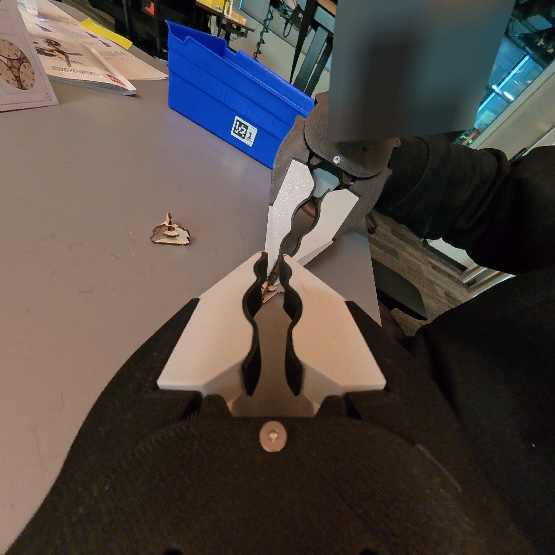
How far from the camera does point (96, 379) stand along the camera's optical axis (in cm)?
12.8

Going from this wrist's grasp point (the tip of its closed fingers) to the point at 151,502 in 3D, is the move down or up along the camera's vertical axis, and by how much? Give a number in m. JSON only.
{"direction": "down", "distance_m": 0.054}

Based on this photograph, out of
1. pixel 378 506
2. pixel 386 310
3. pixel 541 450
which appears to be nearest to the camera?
pixel 378 506

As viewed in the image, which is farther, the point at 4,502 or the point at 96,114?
the point at 96,114

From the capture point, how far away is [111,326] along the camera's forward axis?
14.8 centimetres

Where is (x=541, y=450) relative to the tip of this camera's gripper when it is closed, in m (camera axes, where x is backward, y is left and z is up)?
(-0.009, -0.183, -0.134)

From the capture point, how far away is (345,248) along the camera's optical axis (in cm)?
36.1

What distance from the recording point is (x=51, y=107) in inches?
10.08

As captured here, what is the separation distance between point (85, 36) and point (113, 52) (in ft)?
0.145

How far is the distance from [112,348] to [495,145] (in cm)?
401.5

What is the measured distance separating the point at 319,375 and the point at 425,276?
8.920 ft

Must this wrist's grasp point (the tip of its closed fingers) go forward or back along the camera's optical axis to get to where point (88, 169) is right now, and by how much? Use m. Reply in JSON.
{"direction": "forward", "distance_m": 0.071}

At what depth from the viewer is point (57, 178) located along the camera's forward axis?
20.1 centimetres

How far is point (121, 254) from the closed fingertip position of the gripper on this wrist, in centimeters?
12.6

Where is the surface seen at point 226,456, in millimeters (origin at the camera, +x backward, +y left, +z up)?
(-47, 10, -36)

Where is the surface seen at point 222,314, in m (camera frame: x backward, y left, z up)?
(-0.087, 0.021, -0.014)

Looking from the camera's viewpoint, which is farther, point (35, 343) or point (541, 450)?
point (541, 450)

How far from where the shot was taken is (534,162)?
0.276 meters

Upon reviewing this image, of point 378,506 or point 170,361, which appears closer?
point 378,506

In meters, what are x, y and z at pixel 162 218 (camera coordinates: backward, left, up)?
(-0.227, 0.112, 0.057)

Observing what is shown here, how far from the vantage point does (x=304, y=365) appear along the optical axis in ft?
0.228

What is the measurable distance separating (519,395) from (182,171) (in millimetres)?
401

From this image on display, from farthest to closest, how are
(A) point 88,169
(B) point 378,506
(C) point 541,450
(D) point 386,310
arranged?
1. (D) point 386,310
2. (A) point 88,169
3. (C) point 541,450
4. (B) point 378,506

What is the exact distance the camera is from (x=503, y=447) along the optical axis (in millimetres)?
173

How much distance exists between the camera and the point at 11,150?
0.197 metres

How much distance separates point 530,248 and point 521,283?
0.064 meters
